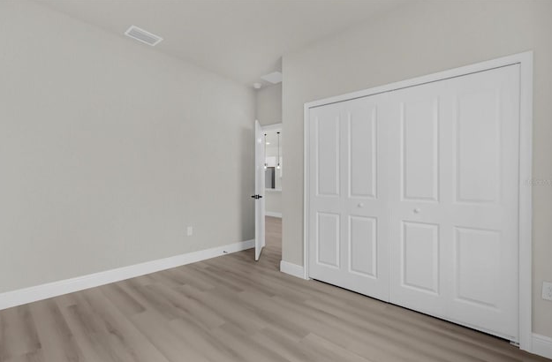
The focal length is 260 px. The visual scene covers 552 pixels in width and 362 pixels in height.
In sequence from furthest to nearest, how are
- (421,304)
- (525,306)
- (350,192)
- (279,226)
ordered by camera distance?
1. (279,226)
2. (350,192)
3. (421,304)
4. (525,306)

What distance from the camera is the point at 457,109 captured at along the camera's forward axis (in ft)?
7.38

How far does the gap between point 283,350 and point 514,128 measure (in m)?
2.37

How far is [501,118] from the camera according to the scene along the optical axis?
205 centimetres

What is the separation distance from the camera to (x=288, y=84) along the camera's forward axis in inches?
140

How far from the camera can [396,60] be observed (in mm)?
2626

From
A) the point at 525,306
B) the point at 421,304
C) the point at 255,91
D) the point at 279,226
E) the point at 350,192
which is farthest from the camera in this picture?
the point at 279,226

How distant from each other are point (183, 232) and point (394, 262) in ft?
9.30

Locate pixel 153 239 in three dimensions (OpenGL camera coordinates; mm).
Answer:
(-1656, -792, -3556)

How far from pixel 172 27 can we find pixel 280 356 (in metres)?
3.42

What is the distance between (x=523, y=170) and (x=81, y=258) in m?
4.21

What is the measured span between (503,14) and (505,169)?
1198 mm

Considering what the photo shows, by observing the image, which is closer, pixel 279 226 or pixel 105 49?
pixel 105 49

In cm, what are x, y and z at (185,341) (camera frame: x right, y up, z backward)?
(-69, -122, -201)

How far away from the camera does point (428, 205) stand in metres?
2.39

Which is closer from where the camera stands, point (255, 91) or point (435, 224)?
point (435, 224)

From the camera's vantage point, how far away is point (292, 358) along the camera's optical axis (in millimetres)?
1807

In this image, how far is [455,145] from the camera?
7.42 ft

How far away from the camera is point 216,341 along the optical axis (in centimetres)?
201

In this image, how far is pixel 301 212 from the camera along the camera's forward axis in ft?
11.2

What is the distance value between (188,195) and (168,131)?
966 millimetres

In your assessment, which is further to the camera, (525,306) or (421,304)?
(421,304)

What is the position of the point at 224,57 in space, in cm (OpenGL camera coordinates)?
(-73, 174, -375)
